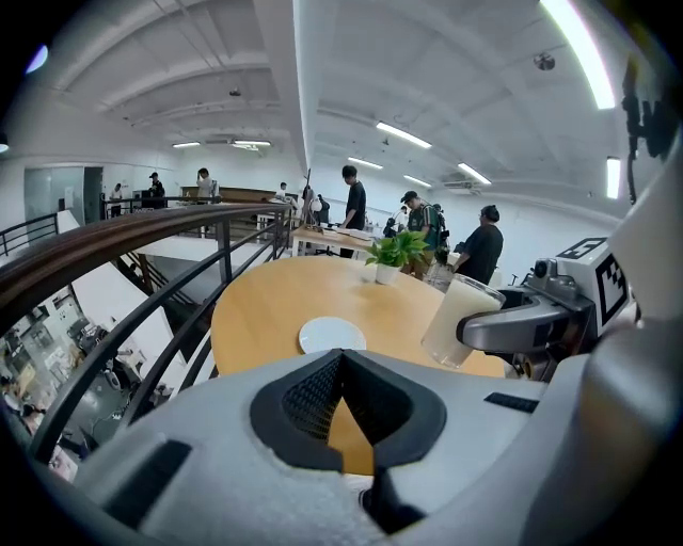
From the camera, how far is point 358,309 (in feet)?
1.657

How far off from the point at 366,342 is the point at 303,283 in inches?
13.06

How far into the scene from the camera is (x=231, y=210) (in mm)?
654

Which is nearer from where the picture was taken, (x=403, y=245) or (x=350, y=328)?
(x=350, y=328)

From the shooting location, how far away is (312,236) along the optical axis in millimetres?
1522

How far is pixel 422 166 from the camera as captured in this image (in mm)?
4939

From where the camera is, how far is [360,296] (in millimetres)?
591

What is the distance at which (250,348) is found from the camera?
0.938 feet

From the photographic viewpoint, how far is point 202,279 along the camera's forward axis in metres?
2.671

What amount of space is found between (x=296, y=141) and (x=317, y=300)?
295.5cm

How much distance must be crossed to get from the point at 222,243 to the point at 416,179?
6.617 metres

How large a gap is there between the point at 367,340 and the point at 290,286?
1.062ft

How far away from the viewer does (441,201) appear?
5739 mm

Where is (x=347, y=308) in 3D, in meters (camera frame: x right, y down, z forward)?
(0.017, 0.116, 0.500)

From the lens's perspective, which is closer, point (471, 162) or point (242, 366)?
point (242, 366)

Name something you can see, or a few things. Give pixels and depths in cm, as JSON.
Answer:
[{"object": "dish", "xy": [331, 335], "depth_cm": 36.2}, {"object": "cup", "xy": [459, 319], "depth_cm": 11.3}]

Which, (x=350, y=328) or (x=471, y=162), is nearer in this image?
(x=350, y=328)

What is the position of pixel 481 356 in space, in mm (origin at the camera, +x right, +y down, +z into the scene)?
(425, 258, 365)
